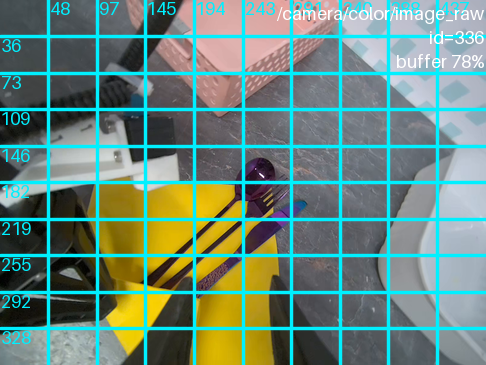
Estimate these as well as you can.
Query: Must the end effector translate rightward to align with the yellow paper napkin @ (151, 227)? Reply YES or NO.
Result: NO
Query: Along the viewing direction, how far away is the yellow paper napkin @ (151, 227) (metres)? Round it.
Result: around 0.21 meters
